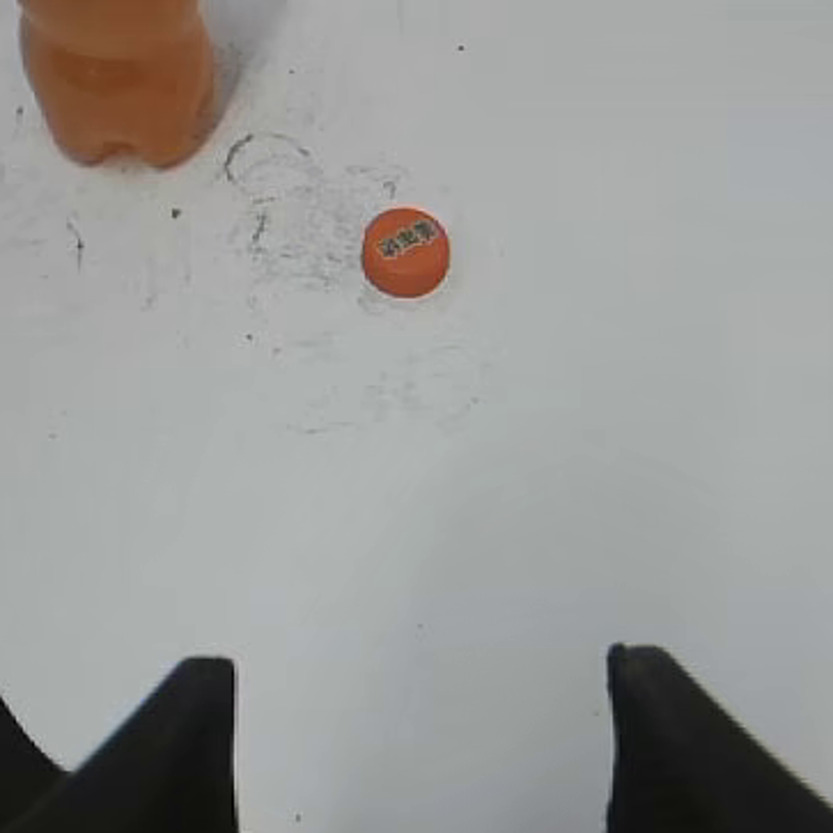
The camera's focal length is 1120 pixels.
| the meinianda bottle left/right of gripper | Left |
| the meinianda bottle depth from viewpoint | 348 millimetres |
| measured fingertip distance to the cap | 270 millimetres |
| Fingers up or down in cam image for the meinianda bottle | Up |
